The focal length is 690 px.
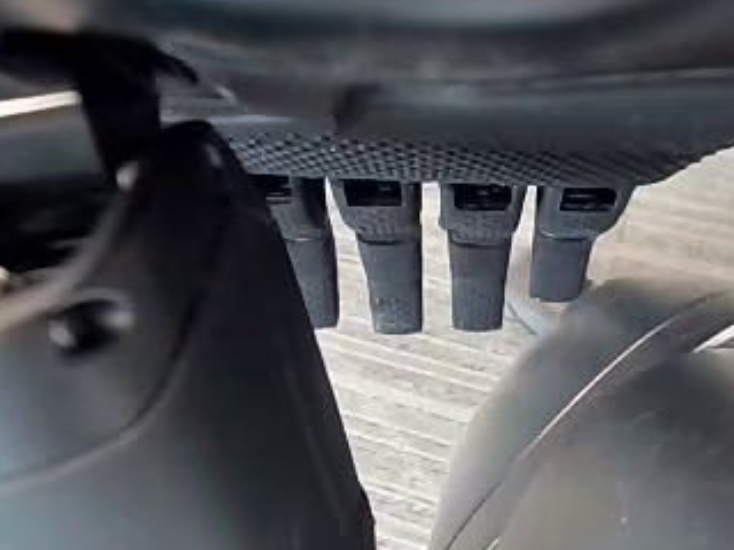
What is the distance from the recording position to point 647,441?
9.7cm

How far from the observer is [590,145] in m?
0.075

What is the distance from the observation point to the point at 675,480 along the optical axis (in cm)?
8.8

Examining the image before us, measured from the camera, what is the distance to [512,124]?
0.069 m

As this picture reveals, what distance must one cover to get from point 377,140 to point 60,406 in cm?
4.4

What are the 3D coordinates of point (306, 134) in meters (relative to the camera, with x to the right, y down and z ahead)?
(-0.006, -0.015, 0.077)

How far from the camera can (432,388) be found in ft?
2.089

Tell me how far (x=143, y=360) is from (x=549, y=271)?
0.386 ft

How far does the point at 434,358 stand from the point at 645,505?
558 millimetres

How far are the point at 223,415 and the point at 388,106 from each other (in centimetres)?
3.2

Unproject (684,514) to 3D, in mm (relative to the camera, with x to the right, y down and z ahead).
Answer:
(40, 30, 82)

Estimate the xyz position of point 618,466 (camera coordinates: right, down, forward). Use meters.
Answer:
(0.035, 0.027, 0.095)

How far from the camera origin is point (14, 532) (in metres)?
0.048

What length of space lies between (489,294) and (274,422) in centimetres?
11.1

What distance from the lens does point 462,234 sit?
136 mm

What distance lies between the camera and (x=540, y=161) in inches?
3.26

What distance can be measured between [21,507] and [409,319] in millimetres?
128

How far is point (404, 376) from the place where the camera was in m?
0.647
